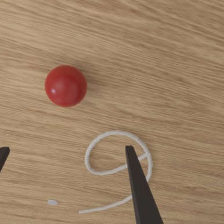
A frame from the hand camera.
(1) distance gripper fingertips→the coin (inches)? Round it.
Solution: Looks like 10 in.
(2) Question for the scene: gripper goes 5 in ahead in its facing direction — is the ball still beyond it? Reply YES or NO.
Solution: NO
